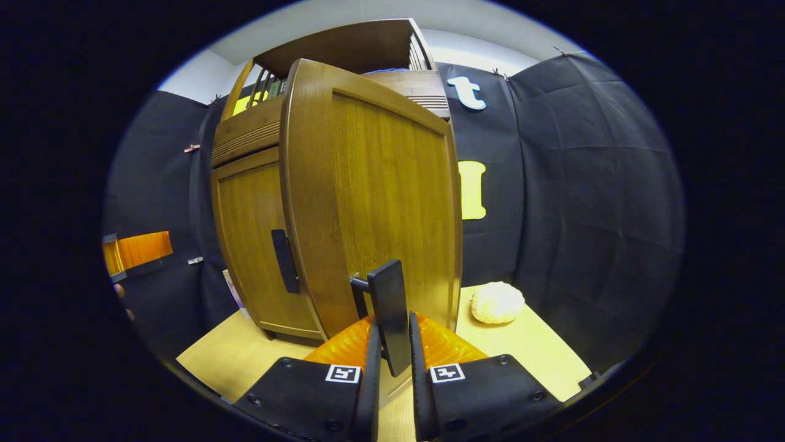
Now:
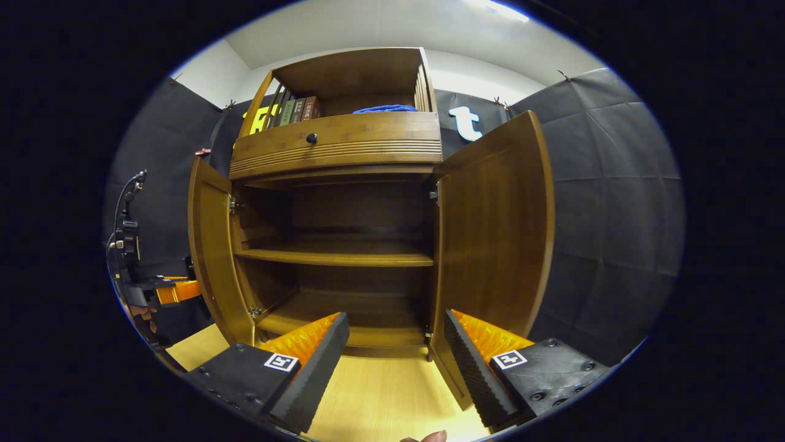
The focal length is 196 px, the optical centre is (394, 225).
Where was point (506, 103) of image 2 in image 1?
[505, 74]
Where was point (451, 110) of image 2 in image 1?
[450, 80]
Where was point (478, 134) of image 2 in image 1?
[481, 102]
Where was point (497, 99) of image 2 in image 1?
[495, 71]
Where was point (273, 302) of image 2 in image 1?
hidden
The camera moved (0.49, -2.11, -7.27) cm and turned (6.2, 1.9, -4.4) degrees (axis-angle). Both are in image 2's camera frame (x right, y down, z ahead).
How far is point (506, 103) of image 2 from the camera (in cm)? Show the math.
Match in image 1: (505, 74)
Lens distortion: too large to triangulate
Depth by eye ~ 99.4 cm
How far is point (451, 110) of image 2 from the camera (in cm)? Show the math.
Match in image 1: (450, 80)
Lens distortion: too large to triangulate
Depth by eye ~ 95.2 cm
